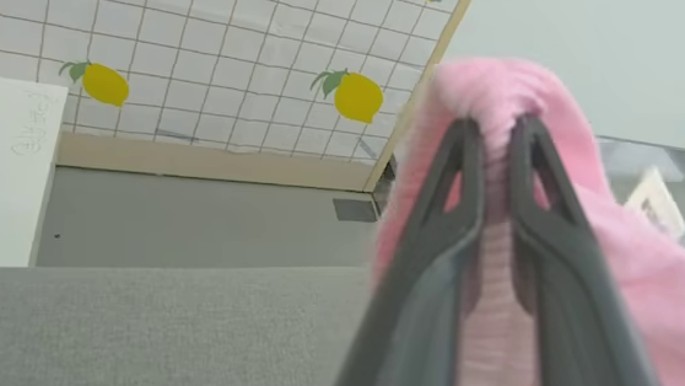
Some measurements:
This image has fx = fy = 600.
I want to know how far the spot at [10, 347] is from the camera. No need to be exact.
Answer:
365 mm
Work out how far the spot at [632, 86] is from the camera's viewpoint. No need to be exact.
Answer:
1272 mm
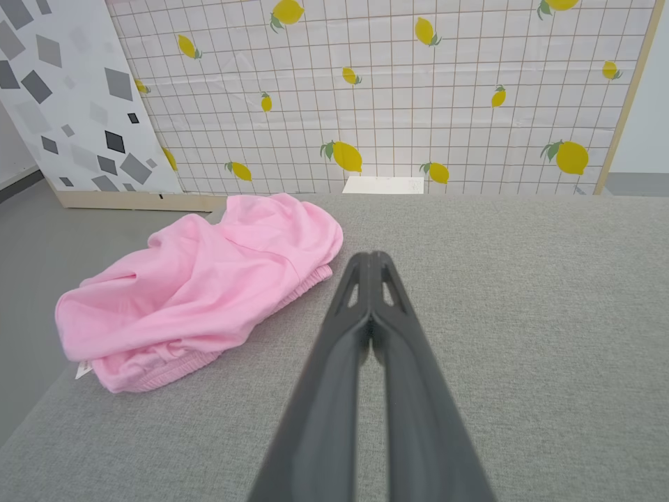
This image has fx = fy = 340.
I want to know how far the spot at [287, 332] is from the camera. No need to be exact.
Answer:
284 mm
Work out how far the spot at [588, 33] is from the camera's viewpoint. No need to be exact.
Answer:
640 mm
